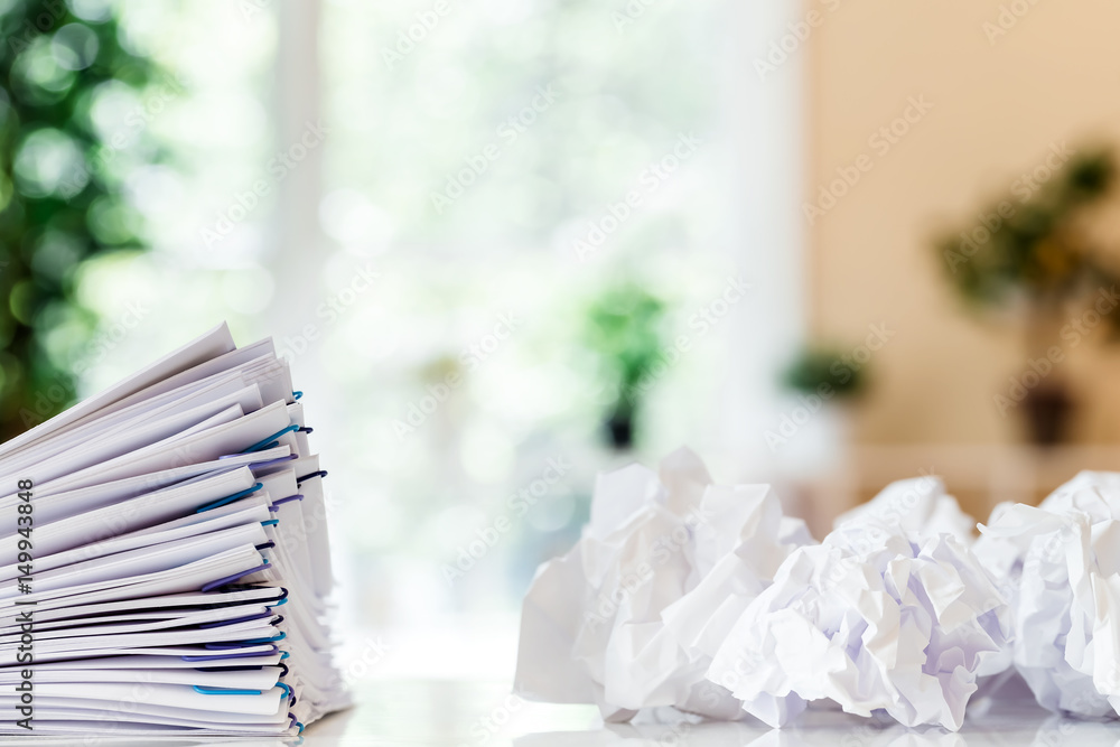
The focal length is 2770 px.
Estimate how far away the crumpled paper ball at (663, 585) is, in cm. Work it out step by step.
Endpoints: (706, 469), (607, 720)
True span: about 10.2 cm
Span in pixels = sqrt((706 - 607)^2 + (720 - 469)^2) = 270 px
Depth = focal length * true span / span in pixels = 2770 * 10.2 / 270 = 104.6 cm
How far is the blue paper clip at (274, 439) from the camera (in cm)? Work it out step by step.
Endpoints: (242, 453), (296, 424)
True span: about 2.2 cm
Span in pixels = sqrt((296 - 242)^2 + (453 - 424)^2) = 61 px
Depth = focal length * true span / span in pixels = 2770 * 2.2 / 61 = 99.9 cm
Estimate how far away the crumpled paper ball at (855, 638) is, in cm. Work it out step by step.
Endpoints: (724, 640), (1006, 640)
True span: about 10.0 cm
Span in pixels = 1006 - 724 = 282 px
Depth = focal length * true span / span in pixels = 2770 * 10.0 / 282 = 98.2 cm
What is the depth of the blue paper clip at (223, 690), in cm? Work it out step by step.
Endpoints: (193, 689), (261, 694)
True span: about 2.4 cm
Span in pixels = sqrt((261 - 193)^2 + (694 - 689)^2) = 68 px
Depth = focal length * true span / span in pixels = 2770 * 2.4 / 68 = 97.8 cm
